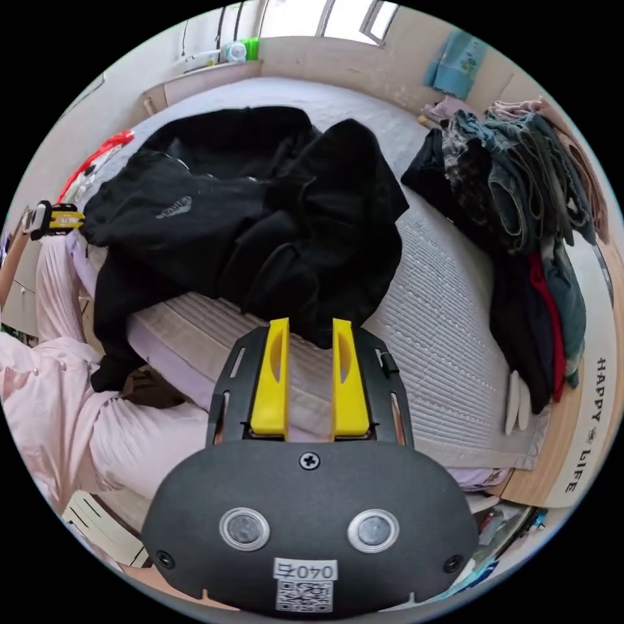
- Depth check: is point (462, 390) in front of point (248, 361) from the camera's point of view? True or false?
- false
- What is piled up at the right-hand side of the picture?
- It is a pile of clothes, including several that appear to be denim.
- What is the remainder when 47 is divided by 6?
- The remainder is 5.
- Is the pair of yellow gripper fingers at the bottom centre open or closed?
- The yellow gripper fingers are open, with a gap between them.
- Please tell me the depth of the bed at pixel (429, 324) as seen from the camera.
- approx. 0.228 metres
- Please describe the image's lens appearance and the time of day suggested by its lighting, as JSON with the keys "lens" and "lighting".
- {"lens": "fisheye, circular view with black corners", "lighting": "bright, apparently daytime"}
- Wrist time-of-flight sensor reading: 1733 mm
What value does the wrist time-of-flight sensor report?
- 1733 mm
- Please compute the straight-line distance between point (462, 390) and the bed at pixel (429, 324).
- approx. 0.123 metres
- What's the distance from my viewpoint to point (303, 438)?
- approx. 0.178 metres
